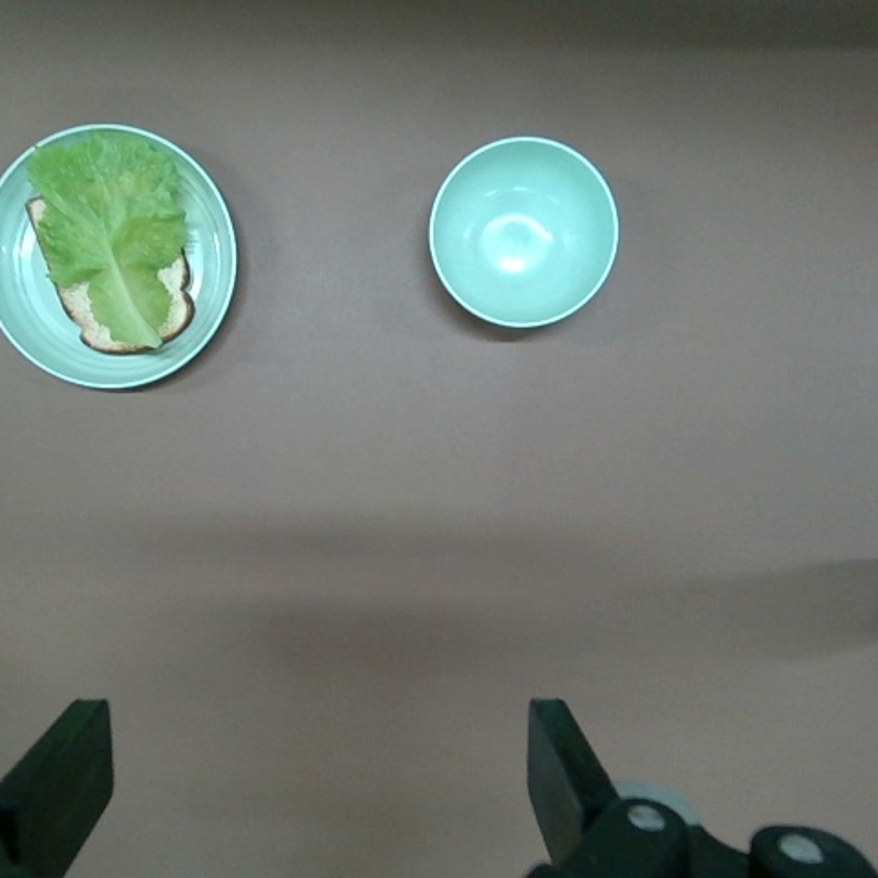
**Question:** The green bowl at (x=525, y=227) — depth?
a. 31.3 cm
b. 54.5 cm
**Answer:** b. 54.5 cm

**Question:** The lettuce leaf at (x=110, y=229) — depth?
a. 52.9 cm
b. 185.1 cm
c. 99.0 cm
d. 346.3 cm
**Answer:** a. 52.9 cm

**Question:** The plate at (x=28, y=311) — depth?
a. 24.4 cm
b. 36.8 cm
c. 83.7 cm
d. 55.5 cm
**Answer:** d. 55.5 cm

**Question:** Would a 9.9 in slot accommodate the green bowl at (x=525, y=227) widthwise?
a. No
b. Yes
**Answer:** b. Yes

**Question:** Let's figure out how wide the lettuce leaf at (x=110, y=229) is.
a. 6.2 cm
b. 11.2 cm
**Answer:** b. 11.2 cm

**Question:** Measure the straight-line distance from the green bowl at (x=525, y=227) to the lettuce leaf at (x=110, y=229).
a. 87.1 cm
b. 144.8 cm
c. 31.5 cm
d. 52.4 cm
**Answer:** c. 31.5 cm

